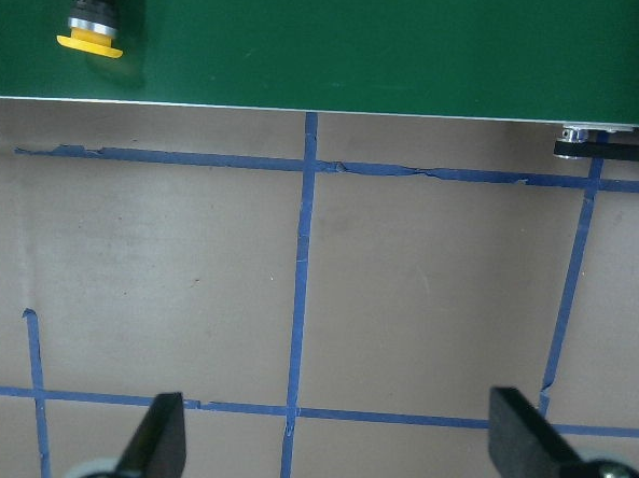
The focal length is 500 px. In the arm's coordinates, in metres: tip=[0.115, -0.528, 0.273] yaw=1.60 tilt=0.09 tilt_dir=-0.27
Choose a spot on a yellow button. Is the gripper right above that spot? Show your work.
Yellow button: pixel (94, 14)
Spot straight below the gripper: (319, 222)
Error right in the image ≈ -0.142 m
Error up in the image ≈ 0.155 m
Image right, in the arm's axes = (cos(yaw), sin(yaw)) = (cos(1.60), sin(1.60)) = (-0.029, 1.000)
Image up, in the arm's axes = (-sin(yaw), cos(yaw)) = (-1.000, -0.029)
Move = error right · image right + error up · image up = -0.142 · (-0.029, 1.000) + 0.155 · (-1.000, -0.029) = (-0.151, -0.146) m
Goal = tip + move = (0.115, -0.528) + (-0.151, -0.146) = (-0.036, -0.674) m
Length of the move = √((-0.151)² + (-0.146)²) = 0.210 m
Lined up (within 0.02 m)? 0.210 ≥ 0.02, so no
